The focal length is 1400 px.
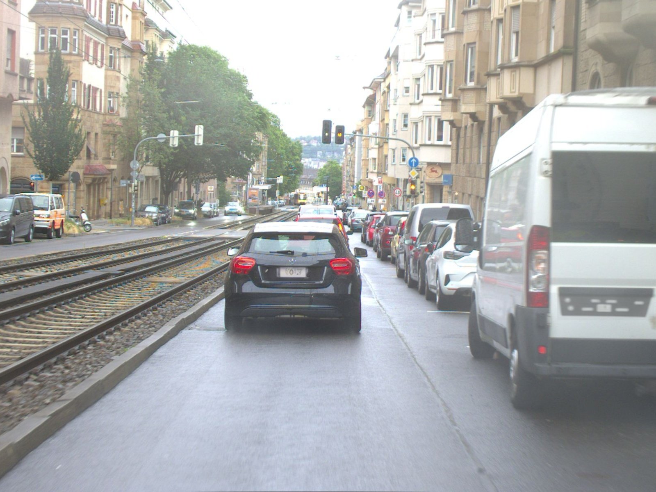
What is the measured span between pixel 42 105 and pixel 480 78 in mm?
24781

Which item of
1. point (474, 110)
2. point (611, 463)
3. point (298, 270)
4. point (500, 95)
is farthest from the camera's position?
point (474, 110)

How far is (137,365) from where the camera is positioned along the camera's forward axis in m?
13.3

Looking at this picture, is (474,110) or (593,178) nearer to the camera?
(593,178)

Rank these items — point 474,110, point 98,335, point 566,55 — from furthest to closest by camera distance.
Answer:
point 474,110, point 566,55, point 98,335

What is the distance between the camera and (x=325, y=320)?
17.2m

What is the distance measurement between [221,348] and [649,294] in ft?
24.0

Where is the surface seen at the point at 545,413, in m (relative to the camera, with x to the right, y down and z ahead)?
(1.67, 1.28, 10.88)

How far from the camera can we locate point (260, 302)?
17247mm

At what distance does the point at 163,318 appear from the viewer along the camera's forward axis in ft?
70.2

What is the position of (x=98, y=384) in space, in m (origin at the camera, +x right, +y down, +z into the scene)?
(-1.96, 1.17, 11.97)

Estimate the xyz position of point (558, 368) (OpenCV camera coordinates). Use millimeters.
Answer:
(1678, 890, 10272)

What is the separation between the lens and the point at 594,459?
945 cm

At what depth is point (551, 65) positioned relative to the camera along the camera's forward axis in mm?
44186

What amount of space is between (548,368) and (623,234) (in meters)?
1.12

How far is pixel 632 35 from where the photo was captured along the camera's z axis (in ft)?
97.4

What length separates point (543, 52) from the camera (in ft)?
146

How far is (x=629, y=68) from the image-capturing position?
1235 inches

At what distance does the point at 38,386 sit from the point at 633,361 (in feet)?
17.8

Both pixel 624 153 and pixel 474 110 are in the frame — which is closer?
pixel 624 153

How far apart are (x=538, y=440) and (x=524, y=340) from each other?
1606mm

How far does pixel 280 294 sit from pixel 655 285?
762cm
